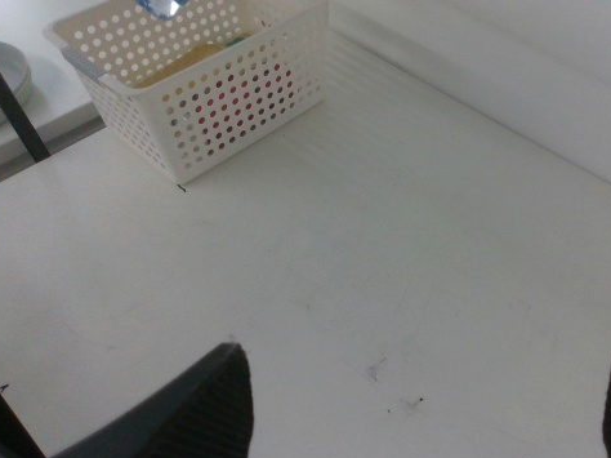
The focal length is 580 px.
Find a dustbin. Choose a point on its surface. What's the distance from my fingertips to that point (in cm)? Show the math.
Where the fingertips would meet: at (426, 392), depth ≈ 11.9 cm
Dustbin: at (206, 110), depth ≈ 62.2 cm
Ahead = object depth − fingertip depth = 62.2 − 11.9 = 50.3 cm
Right of the fingertips ≈ -20.2 cm
Down from the fingertips ≈ -16.5 cm
Total distance = √(ahead² + right² + down²) = √(50.3² + (-20.2)² + (-16.5)²) = 56.7 cm
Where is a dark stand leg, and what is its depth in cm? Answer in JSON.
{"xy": [12, 110], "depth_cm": 63.6}
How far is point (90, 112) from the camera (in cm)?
76.5
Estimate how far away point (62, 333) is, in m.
0.551
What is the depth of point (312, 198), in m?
0.671
